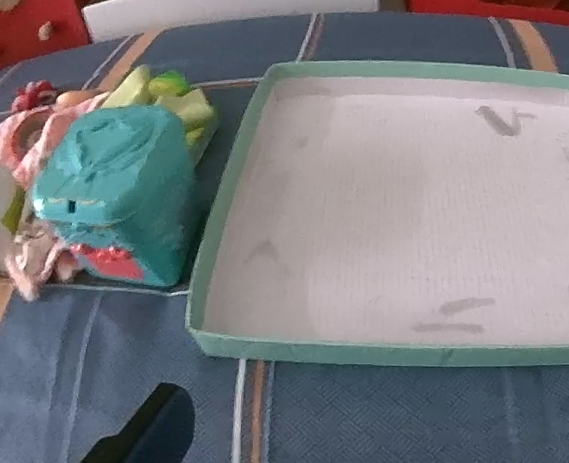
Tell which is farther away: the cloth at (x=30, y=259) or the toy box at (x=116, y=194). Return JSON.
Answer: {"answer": "cloth"}
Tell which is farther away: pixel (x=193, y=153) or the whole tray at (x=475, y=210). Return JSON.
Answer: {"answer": "pixel (x=193, y=153)"}
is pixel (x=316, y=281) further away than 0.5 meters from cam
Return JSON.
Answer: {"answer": false}
